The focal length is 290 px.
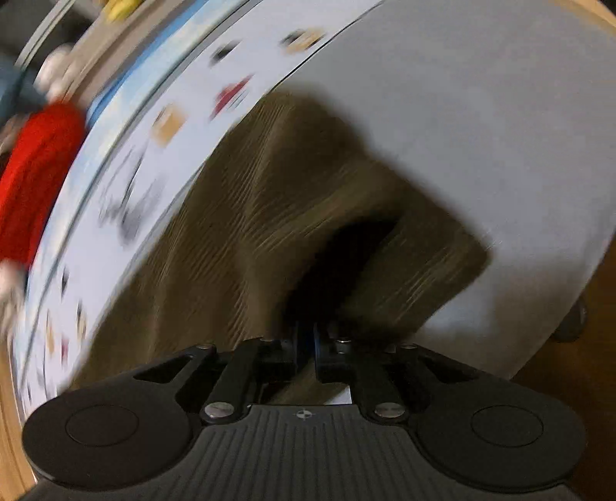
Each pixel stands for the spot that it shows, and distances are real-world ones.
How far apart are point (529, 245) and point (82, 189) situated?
856 mm

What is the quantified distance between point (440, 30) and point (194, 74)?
0.45m

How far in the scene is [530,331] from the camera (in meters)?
0.15

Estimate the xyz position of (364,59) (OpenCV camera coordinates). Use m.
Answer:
(0.070, -0.240, 0.281)

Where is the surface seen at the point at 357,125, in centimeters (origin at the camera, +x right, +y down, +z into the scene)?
(5.0, -13.2, 26.0)

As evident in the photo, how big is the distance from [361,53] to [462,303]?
310mm

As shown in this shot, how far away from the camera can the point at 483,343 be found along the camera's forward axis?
0.17 metres

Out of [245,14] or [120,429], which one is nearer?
[120,429]

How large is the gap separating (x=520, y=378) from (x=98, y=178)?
79.6 centimetres

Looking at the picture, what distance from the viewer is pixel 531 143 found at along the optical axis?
18.0cm

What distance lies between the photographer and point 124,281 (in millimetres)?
371

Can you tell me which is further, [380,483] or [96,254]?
[96,254]

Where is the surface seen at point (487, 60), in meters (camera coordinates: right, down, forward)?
(0.200, -0.218, 0.211)

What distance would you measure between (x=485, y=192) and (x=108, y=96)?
1094 mm

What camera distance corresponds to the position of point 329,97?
286mm

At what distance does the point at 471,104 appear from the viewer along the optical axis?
0.21 meters

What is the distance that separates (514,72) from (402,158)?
18.0 cm

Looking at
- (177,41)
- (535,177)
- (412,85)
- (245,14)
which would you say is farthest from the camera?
(177,41)

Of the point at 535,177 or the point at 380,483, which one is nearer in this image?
the point at 380,483

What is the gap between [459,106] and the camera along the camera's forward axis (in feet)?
0.71

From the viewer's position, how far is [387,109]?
0.25 metres

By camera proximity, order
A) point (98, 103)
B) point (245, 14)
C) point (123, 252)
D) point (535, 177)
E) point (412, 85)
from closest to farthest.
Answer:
1. point (535, 177)
2. point (412, 85)
3. point (123, 252)
4. point (245, 14)
5. point (98, 103)

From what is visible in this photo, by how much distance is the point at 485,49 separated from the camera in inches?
8.45
